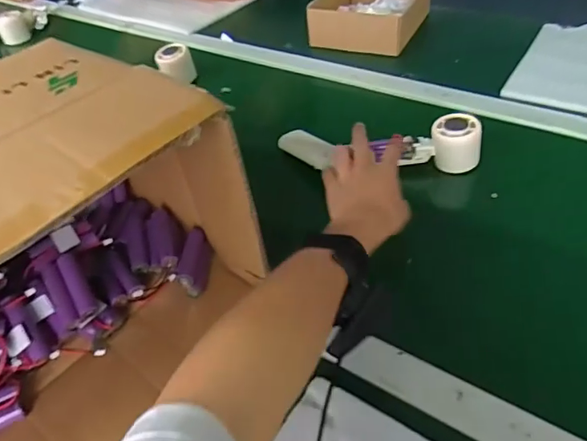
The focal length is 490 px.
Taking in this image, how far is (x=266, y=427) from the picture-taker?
0.294 metres

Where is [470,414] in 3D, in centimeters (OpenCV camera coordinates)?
(14.2, 15.6, 39.6)

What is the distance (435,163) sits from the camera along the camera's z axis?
62.1 cm

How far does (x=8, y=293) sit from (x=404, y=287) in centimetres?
44.3

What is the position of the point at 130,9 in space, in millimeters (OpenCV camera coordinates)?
(-383, -496, 1130)

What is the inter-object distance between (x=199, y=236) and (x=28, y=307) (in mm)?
174

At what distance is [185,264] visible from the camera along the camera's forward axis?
0.489 meters

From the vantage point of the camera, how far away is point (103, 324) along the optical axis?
1.541 feet

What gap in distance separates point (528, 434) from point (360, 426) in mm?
129

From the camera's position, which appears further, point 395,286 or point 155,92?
point 395,286

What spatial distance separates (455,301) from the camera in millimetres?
589

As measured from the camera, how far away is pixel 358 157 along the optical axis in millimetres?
514

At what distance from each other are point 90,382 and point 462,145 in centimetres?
47.3

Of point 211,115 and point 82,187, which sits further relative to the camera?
point 211,115

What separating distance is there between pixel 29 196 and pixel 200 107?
0.125 metres

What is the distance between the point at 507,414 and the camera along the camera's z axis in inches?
15.52

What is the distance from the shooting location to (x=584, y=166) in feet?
2.167

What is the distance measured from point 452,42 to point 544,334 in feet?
1.819

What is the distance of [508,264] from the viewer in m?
0.559

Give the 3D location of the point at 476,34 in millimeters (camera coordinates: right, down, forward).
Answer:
(324, -329, 856)

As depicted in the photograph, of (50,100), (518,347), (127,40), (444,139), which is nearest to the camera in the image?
(50,100)

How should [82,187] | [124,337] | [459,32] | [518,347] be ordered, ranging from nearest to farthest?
[82,187] < [124,337] < [518,347] < [459,32]

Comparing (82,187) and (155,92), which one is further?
(155,92)
